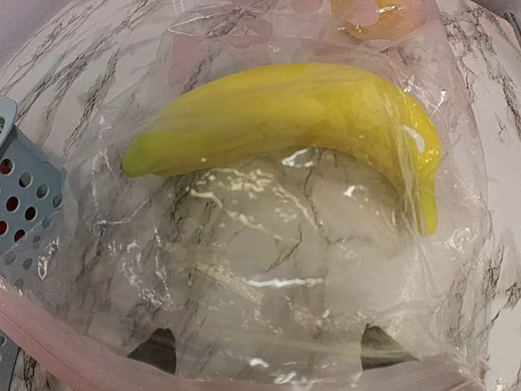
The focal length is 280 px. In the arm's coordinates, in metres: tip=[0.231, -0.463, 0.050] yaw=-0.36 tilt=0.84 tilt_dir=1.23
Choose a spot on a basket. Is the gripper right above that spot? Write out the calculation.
Basket: at (31, 195)
Going straight down, the gripper lands at: (271, 337)
Offset right in the image ≈ -0.129 m
Offset up in the image ≈ 0.062 m
Image right, in the arm's axes = (cos(yaw), sin(yaw)) = (cos(-0.36), sin(-0.36)) = (0.936, -0.352)
Image up, in the arm's axes = (-sin(yaw), cos(yaw)) = (0.352, 0.936)
Move = offset right · image right + offset up · image up = -0.129 · (0.936, -0.352) + 0.062 · (0.352, 0.936) = (-0.099, 0.103) m
Target = tip + move = (0.231, -0.463) + (-0.099, 0.103) = (0.132, -0.360) m
Distance to move = √((-0.099)² + 0.103²) = 0.143 m
Lined up (within 0.02 m)? 0.143 ≥ 0.02, so no
